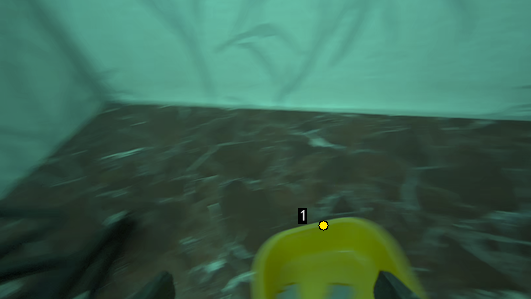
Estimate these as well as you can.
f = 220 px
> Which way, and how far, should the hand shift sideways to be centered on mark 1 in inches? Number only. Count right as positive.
2.7
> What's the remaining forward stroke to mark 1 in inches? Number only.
6.0
